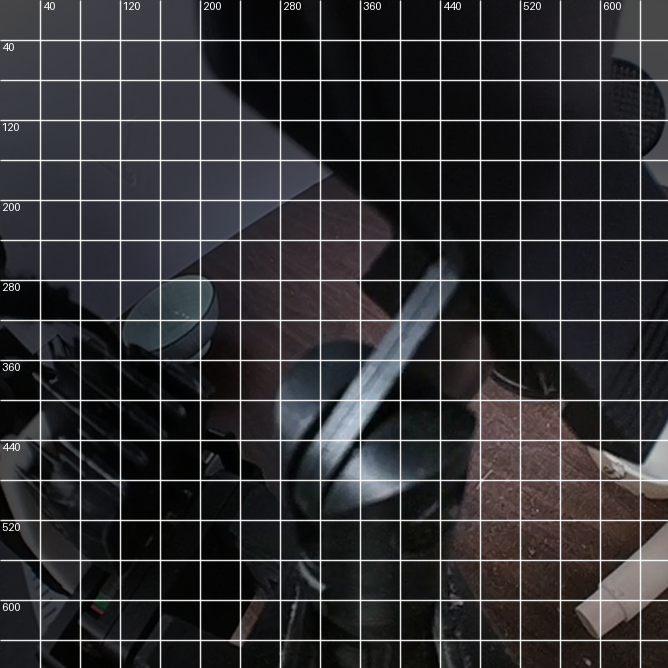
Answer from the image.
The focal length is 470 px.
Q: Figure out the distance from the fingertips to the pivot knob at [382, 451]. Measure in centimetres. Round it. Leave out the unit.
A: 6
